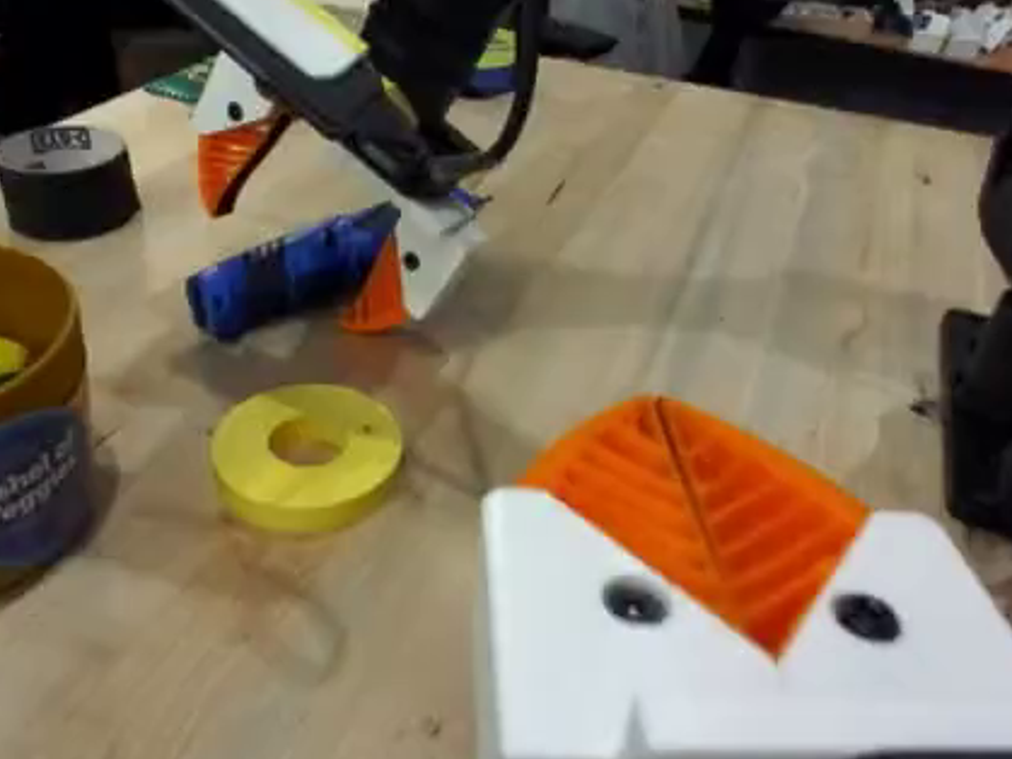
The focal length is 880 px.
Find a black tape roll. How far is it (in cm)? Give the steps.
Pixel: (66, 167)
Edges: (2, 197), (129, 167)
Size in the image = √((129 - 2)² + (197 - 167)²) = 130 px
Actual size ≈ 8.3 cm
Depth = focal length · actual size / size in the image = 880 · 8.3 / 130 = 56.2 cm
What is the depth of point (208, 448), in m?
0.43
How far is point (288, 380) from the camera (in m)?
0.48
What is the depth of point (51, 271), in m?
0.37
